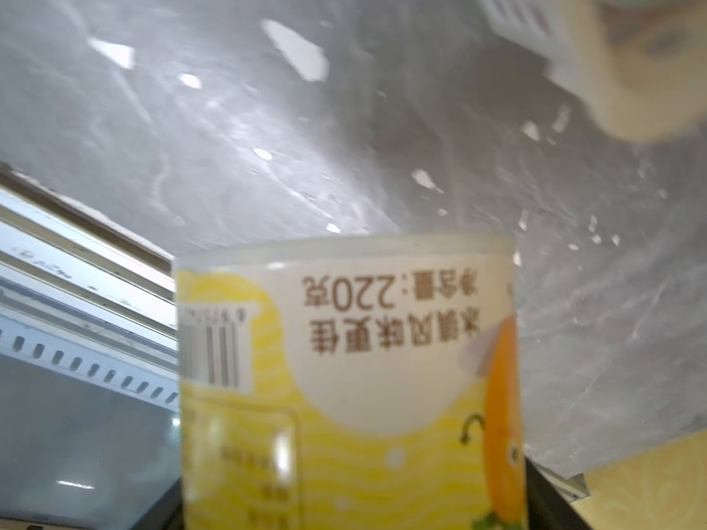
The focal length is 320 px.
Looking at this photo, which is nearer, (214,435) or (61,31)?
(214,435)

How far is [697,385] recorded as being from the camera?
30.9 centimetres

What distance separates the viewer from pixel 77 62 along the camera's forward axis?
134 mm

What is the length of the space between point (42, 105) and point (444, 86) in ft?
0.576

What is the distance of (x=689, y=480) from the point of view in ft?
1.336

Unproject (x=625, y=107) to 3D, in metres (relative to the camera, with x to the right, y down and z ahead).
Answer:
(0.127, -0.069, 0.152)

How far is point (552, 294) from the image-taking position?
8.87 inches

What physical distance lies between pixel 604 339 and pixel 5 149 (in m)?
0.392

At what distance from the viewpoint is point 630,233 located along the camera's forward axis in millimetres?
197

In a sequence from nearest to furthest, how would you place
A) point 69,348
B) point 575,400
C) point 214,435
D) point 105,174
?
point 214,435
point 105,174
point 69,348
point 575,400

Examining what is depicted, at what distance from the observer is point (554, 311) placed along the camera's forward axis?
0.771 feet

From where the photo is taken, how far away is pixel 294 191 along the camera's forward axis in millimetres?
170

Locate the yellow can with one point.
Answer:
(346, 381)

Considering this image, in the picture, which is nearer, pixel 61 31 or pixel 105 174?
pixel 61 31

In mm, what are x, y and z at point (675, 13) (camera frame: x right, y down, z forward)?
(129, -94, 130)

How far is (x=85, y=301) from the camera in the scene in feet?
0.663

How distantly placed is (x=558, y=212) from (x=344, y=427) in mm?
188

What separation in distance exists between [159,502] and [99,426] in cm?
30.0
